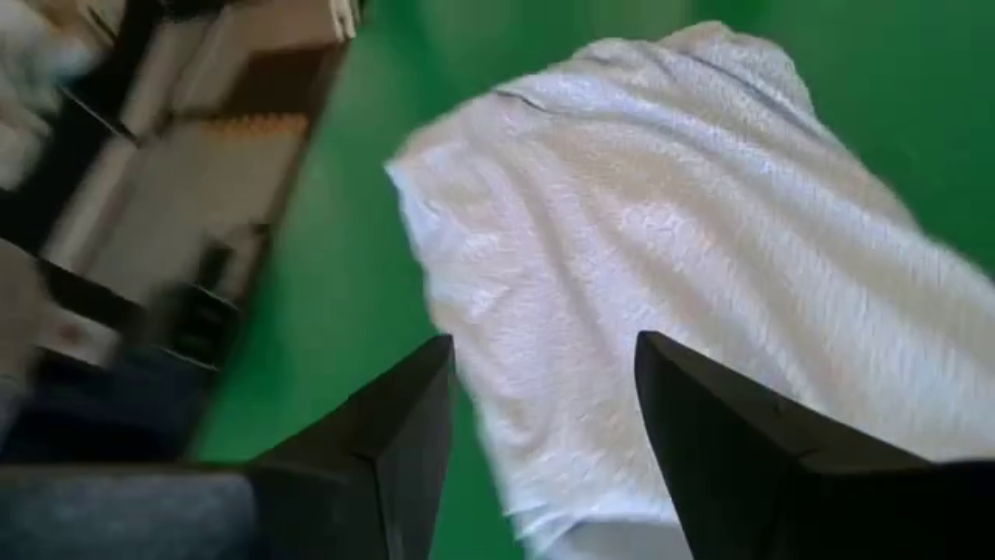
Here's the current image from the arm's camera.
[request] How far must the jaws travel forward to reach the level of the white garment located at (638, 195)? [centimeters]
[reply] 18.4 centimetres
[request] Sideways distance, fingertips to the white garment located at (638, 195)? [centimeters]
[reply] Right 6.7 centimetres
